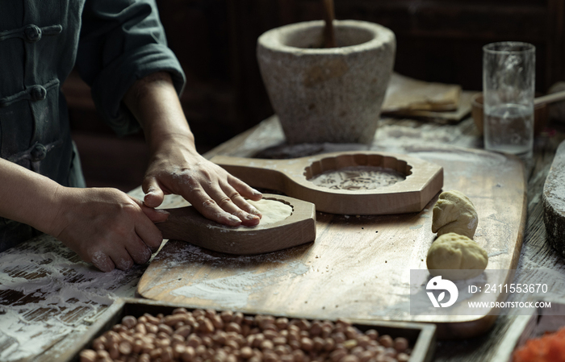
Determine the length of the clear glass tumbler.
A: 5.9cm
B: 15.9cm
C: 9.7cm
D: 3.6cm
-> B
how wide would u say the clear glass tumbler is
A: 7.1cm
B: 4.8cm
C: 2.2cm
D: 3.3cm
-> A
will need to grip the stone mortar, how wide is it
A: 13.2cm
B: 18.8cm
C: 9.3cm
-> B
